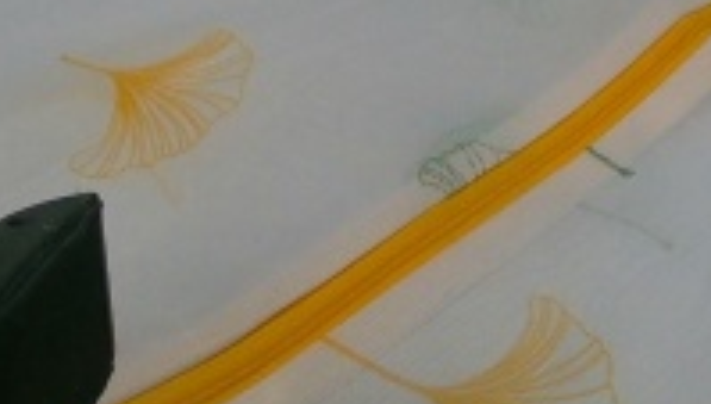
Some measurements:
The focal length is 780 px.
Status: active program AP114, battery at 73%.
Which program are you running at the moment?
I am running program AP114.
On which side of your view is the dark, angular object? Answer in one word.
Left.
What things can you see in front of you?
I can see a pale surface printed with fan-shaped leaves, an orange-yellow strip running across it, and a dark angular object at the edge.
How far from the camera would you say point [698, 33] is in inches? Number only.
8.5
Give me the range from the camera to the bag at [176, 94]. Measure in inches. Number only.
8.0
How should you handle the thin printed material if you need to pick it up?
Pinch gently and avoid tearing it.
